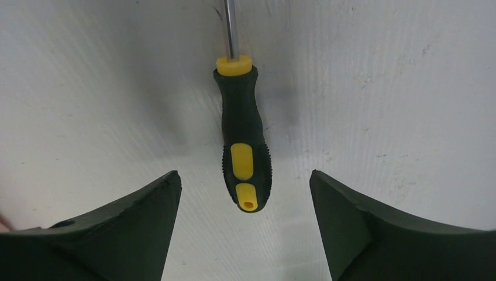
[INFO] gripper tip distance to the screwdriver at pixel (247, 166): 0.8 centimeters
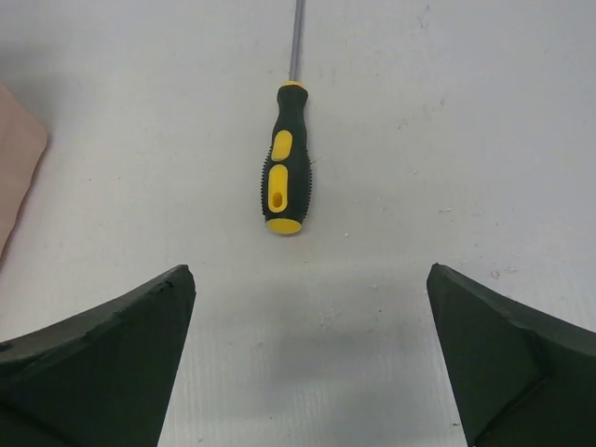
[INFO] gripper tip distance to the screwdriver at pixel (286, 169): 10.0 centimeters
